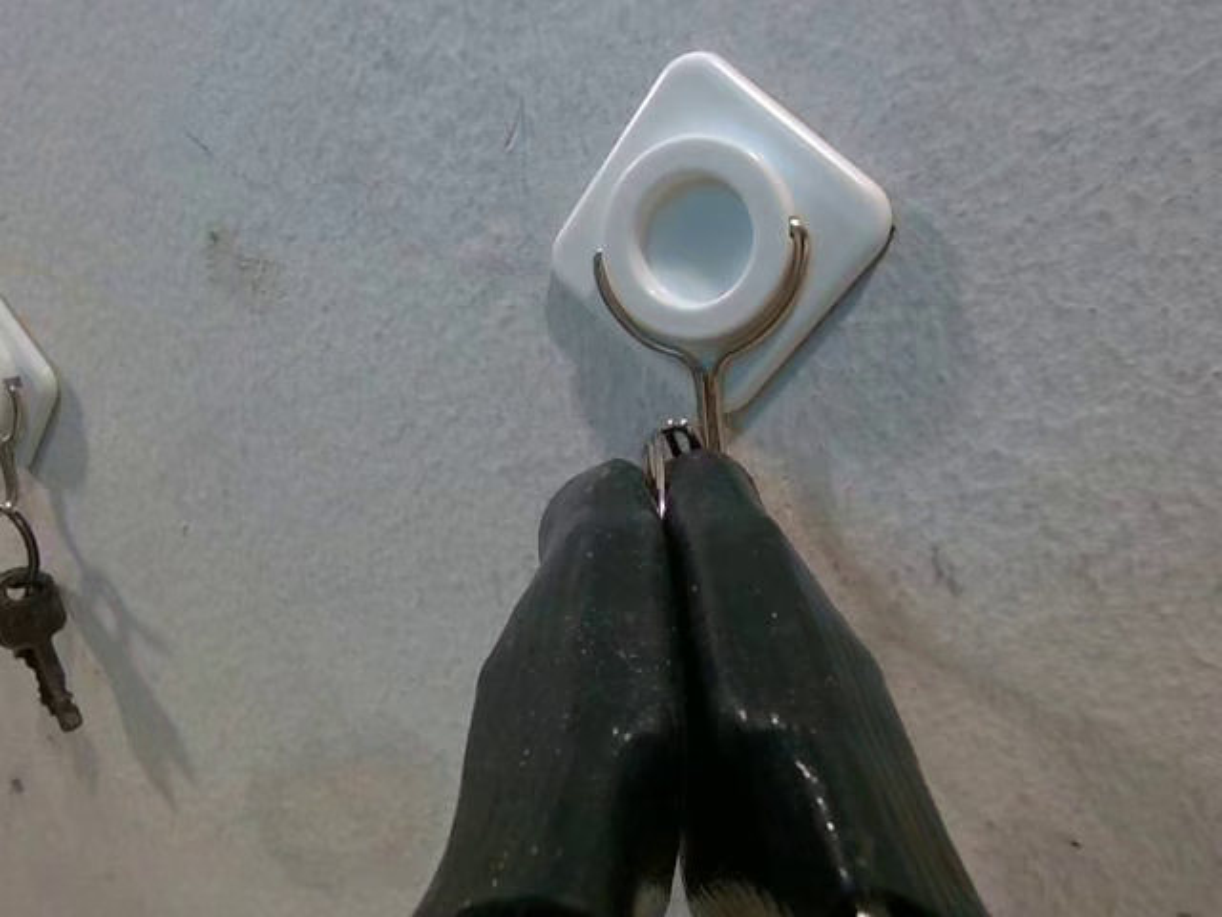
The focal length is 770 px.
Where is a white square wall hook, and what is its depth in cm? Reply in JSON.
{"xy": [697, 190], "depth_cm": 11.2}
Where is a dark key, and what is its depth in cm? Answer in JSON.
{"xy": [31, 606], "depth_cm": 23.0}
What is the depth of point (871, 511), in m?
0.114
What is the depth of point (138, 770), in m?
0.244
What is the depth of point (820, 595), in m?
0.076
